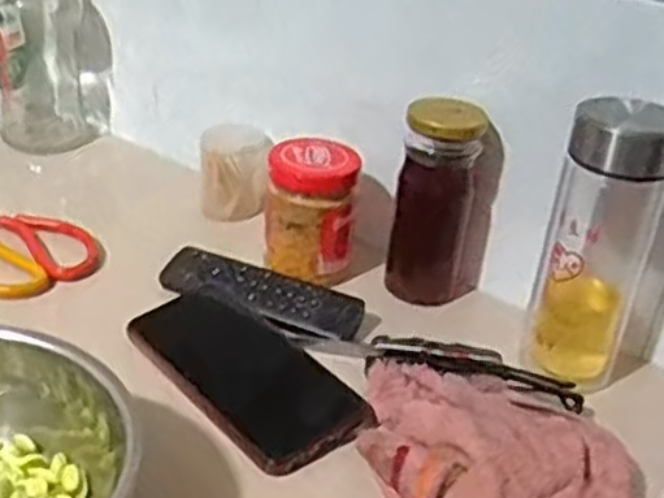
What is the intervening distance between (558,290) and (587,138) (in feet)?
0.359

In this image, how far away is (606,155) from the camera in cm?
52.3

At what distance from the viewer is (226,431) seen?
52.6cm

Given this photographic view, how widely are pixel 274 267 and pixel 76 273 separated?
14.8cm

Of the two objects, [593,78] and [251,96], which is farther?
[251,96]

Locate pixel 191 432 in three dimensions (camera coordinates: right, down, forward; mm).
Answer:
(-83, 108, 524)

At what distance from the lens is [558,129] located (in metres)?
0.623

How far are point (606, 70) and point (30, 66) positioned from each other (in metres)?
0.561

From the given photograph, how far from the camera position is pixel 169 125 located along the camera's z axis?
2.763 ft

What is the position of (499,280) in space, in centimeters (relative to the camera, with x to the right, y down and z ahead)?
(13.1, 2.4, 70.2)

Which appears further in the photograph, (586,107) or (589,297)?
(589,297)

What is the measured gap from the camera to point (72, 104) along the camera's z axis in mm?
869

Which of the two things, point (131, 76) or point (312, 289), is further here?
point (131, 76)

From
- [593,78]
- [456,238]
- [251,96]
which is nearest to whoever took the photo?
[593,78]

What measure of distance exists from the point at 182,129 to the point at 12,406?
39.4 centimetres

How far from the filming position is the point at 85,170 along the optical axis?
94.0 cm

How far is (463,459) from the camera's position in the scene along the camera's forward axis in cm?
48.2

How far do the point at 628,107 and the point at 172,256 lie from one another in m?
0.338

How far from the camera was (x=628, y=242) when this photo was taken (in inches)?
22.88

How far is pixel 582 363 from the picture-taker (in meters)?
0.611

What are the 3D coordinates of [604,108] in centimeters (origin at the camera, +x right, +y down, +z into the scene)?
(15.7, -8.1, 51.7)

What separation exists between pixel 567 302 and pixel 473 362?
75 mm

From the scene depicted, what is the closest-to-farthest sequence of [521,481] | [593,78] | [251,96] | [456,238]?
1. [521,481]
2. [593,78]
3. [456,238]
4. [251,96]
